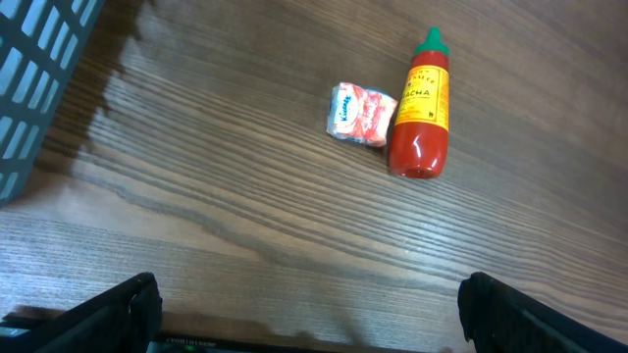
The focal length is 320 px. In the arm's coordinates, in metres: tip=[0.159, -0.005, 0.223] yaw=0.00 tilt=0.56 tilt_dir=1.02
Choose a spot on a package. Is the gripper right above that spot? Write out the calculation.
Package: pixel (363, 107)
Spot straight below the gripper: (239, 212)
Offset right in the image ≈ 0.124 m
Offset up in the image ≈ 0.111 m
Image right, in the arm's axes = (cos(yaw), sin(yaw)) = (cos(0.00), sin(0.00)) = (1.000, 0.000)
Image up, in the arm's axes = (-sin(yaw), cos(yaw)) = (0.000, 1.000)
Move = offset right * image right + offset up * image up = 0.124 * (1.000, 0.000) + 0.111 * (0.000, 1.000) = (0.124, 0.111) m
Target = tip + move = (0.159, -0.005) + (0.124, 0.111) = (0.283, 0.106) m
Distance to move = sqrt(0.124^2 + 0.111^2) = 0.166 m
Lined up (within 0.02 m)? 0.166 >= 0.02, so no
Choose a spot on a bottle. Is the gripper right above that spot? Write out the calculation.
Bottle: pixel (419, 141)
Spot straight below the gripper: (239, 212)
Offset right in the image ≈ 0.180 m
Offset up in the image ≈ 0.075 m
Image right, in the arm's axes = (cos(yaw), sin(yaw)) = (cos(0.00), sin(0.00)) = (1.000, 0.000)
Image up, in the arm's axes = (-sin(yaw), cos(yaw)) = (0.000, 1.000)
Move = offset right * image right + offset up * image up = 0.180 * (1.000, 0.000) + 0.075 * (0.000, 1.000) = (0.180, 0.075) m
Target = tip + move = (0.159, -0.005) + (0.180, 0.075) = (0.339, 0.070) m
Distance to move = sqrt(0.180^2 + 0.075^2) = 0.195 m
Lined up (within 0.02 m)? 0.195 >= 0.02, so no
